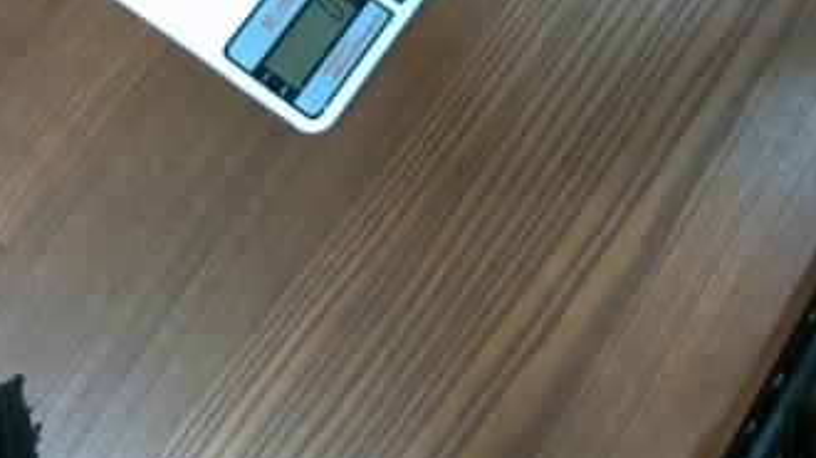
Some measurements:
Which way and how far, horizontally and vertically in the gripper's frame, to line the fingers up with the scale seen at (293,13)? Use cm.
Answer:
Left 6.3 cm and down 3.9 cm
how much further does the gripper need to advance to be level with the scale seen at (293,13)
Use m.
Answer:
0.304 m
